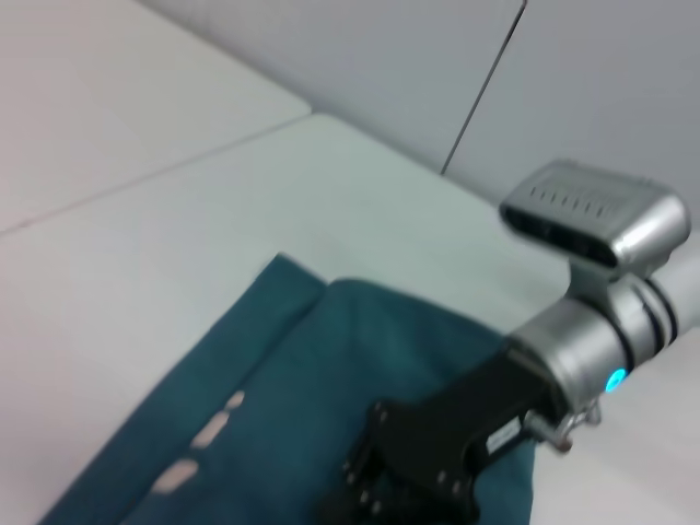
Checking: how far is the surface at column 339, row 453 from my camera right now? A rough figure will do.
400 millimetres
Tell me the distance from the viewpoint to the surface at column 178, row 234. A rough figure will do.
556 millimetres
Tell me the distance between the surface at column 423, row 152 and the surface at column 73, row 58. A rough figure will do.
424 millimetres
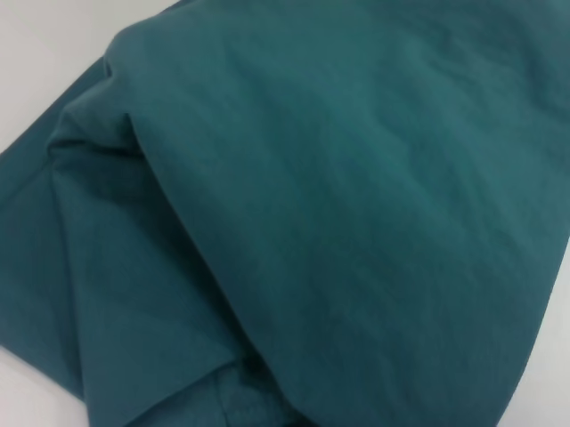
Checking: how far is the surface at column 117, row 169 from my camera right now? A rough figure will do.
232 millimetres
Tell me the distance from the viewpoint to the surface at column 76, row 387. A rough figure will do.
197 millimetres
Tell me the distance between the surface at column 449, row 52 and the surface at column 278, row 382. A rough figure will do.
214 millimetres
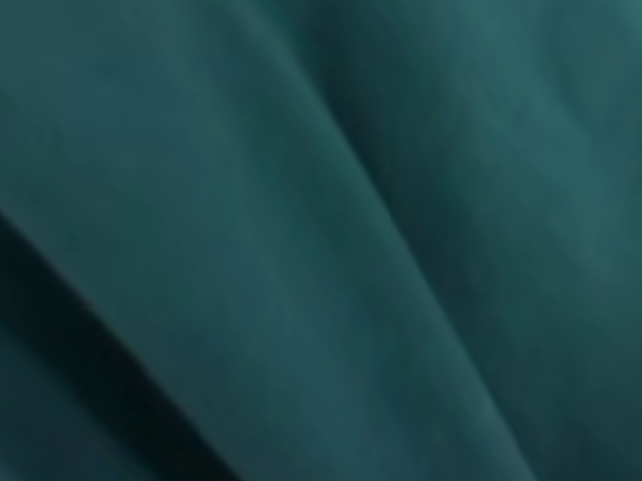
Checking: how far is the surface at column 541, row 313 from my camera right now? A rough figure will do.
200 millimetres
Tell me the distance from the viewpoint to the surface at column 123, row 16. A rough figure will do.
177 millimetres
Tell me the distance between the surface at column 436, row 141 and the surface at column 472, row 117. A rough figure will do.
8 millimetres
